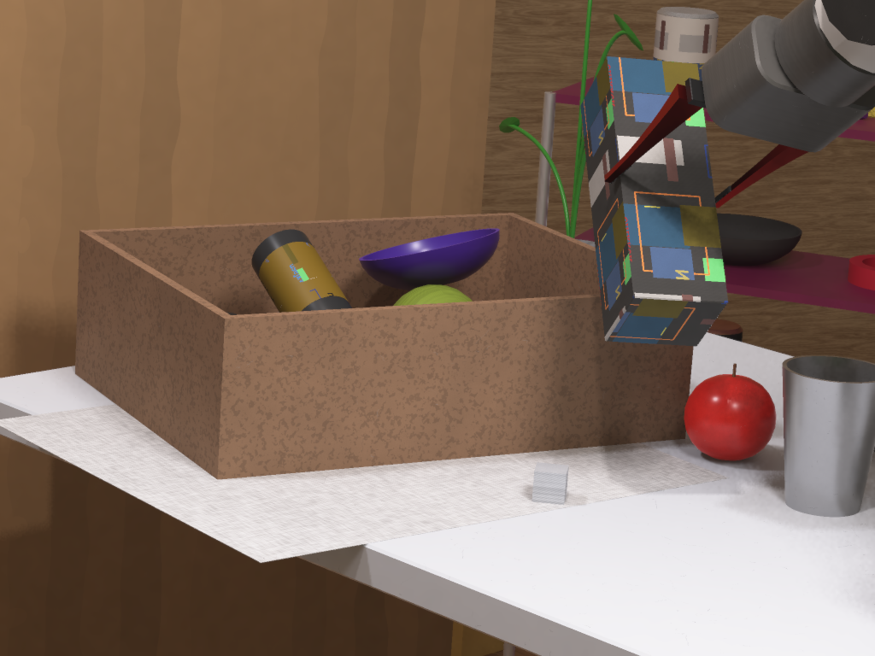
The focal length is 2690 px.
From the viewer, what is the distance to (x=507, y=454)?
205.4 cm

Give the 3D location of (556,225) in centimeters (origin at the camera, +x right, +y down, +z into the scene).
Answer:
(22.2, -19.2, 502.7)

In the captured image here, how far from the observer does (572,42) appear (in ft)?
16.227

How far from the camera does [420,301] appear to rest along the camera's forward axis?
215.8 cm

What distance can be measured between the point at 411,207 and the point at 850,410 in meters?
0.786

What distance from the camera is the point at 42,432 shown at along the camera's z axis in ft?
6.670

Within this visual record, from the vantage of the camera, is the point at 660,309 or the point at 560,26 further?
the point at 560,26

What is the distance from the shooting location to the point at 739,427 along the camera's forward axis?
2.044 m

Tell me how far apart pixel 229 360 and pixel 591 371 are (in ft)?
1.000

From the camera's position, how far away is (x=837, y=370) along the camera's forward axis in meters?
1.990

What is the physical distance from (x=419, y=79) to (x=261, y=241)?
1.339ft

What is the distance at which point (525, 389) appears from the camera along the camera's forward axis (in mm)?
2049

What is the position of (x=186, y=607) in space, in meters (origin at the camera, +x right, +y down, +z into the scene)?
(-0.235, 0.262, 2.524)

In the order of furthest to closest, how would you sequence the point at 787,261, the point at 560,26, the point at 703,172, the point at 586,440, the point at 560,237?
the point at 560,26 → the point at 787,261 → the point at 560,237 → the point at 586,440 → the point at 703,172

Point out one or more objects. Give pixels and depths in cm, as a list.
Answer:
- bowl (434, 262): 216.7 cm
- box (652, 209): 189.6 cm

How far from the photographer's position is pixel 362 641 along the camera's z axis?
8.873ft

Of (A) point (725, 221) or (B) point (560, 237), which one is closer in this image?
(B) point (560, 237)

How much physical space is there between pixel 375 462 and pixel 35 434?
258 mm
